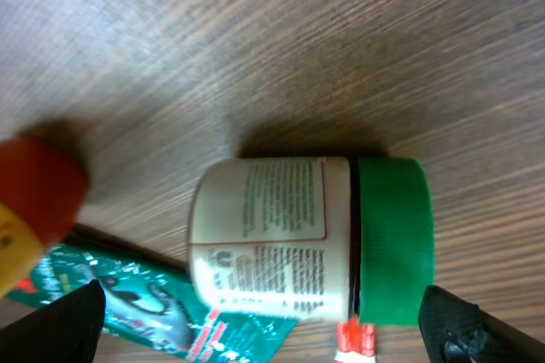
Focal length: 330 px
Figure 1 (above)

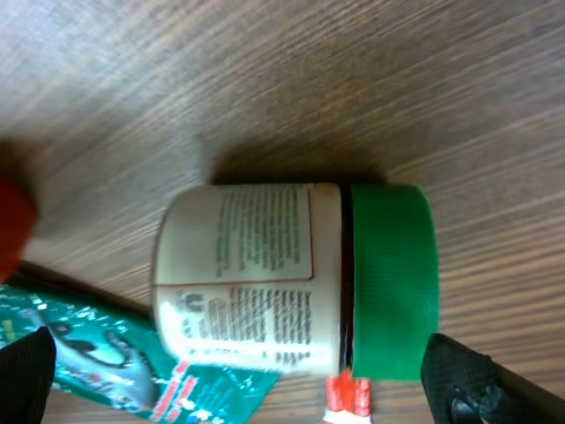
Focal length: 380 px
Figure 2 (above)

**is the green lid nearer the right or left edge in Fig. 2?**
Right.

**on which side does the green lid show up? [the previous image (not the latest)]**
Right.

